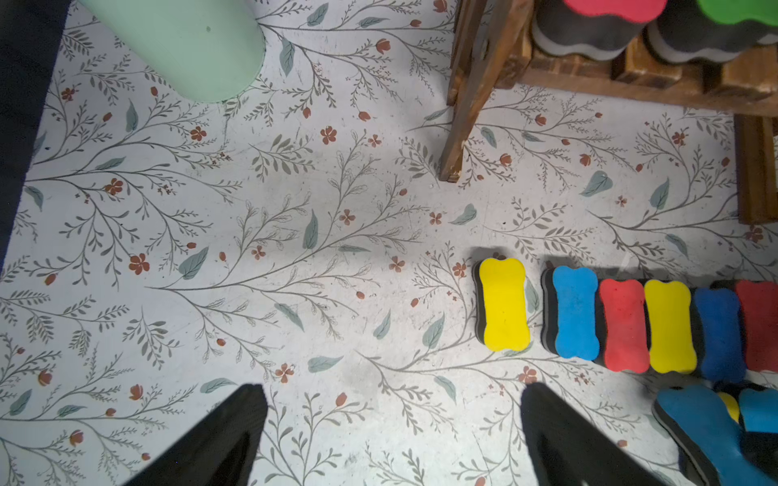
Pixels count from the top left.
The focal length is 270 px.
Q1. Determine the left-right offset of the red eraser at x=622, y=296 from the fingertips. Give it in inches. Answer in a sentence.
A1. Laterally, the red eraser at x=622, y=296 lies away from the gripper tips by 7.6 inches right.

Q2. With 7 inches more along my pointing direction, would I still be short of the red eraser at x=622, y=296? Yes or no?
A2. no

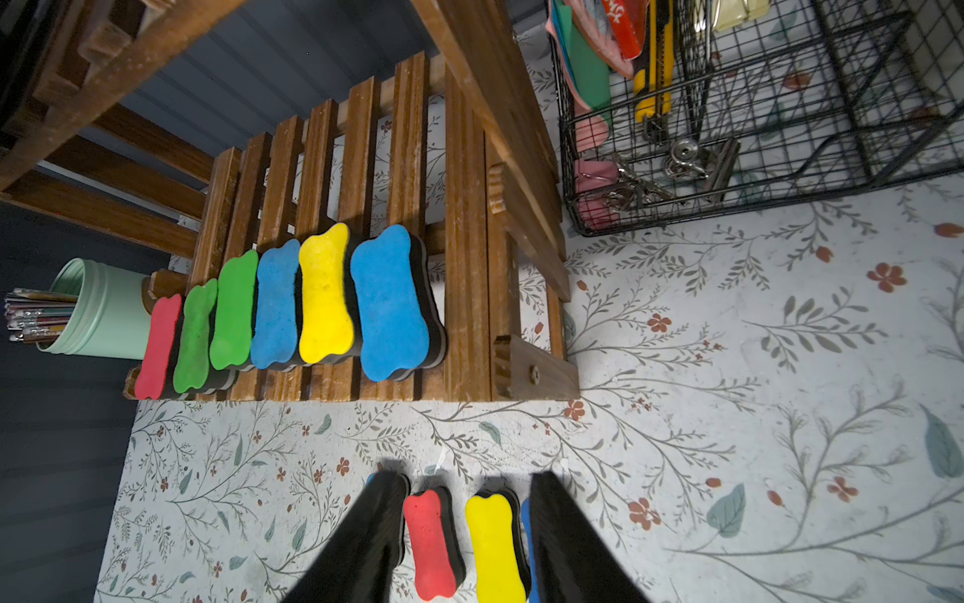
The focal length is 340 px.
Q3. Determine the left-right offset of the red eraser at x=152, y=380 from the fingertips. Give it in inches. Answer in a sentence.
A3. Laterally, the red eraser at x=152, y=380 lies away from the gripper tips by 8.9 inches left.

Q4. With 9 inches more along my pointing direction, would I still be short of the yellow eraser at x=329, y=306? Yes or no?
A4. no

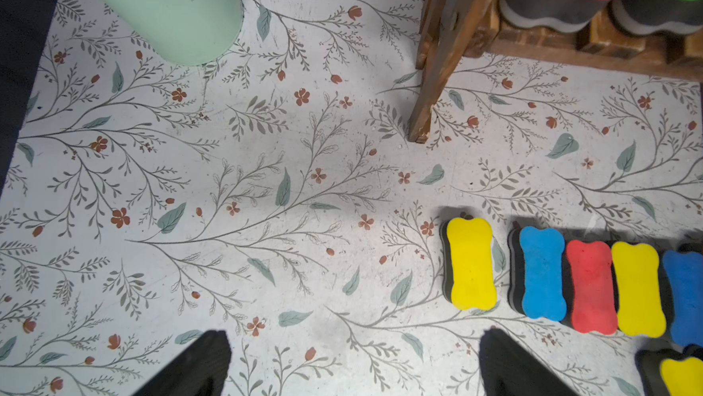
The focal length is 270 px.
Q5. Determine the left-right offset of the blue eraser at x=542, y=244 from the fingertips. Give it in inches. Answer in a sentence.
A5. Laterally, the blue eraser at x=542, y=244 lies away from the gripper tips by 6.5 inches right.

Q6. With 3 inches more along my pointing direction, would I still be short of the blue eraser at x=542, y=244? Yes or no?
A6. yes

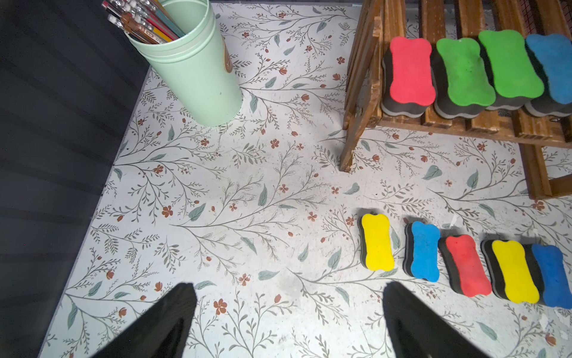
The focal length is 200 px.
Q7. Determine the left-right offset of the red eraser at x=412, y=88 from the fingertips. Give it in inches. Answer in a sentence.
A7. Laterally, the red eraser at x=412, y=88 lies away from the gripper tips by 4.3 inches right.

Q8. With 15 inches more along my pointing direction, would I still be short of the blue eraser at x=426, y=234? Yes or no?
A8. no

